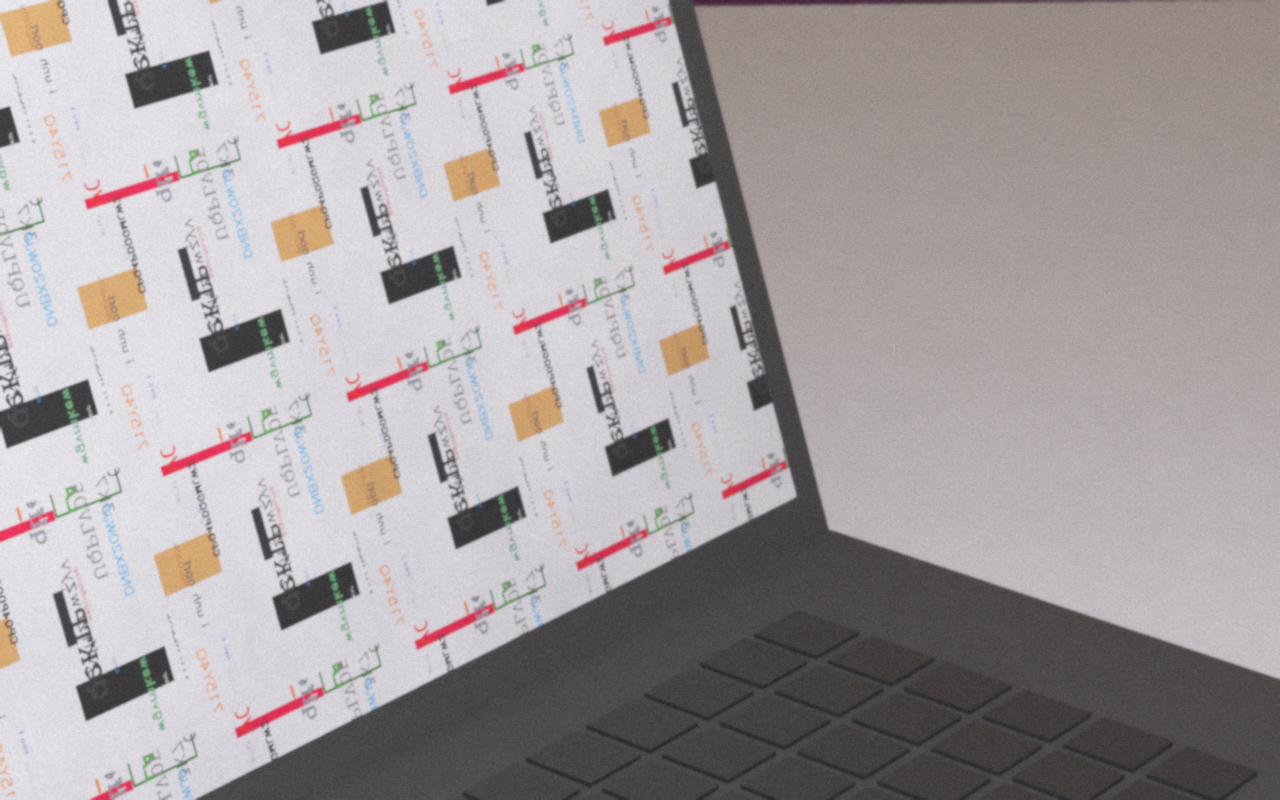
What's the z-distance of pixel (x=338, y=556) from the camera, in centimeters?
around 69.0 cm
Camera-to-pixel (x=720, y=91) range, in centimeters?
around 116.6 cm
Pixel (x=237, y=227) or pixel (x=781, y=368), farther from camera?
pixel (x=781, y=368)
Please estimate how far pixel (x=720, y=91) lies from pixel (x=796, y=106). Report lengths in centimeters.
around 2.8 cm
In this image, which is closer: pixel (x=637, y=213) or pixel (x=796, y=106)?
pixel (x=637, y=213)
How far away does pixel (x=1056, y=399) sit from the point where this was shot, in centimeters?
around 91.9 cm
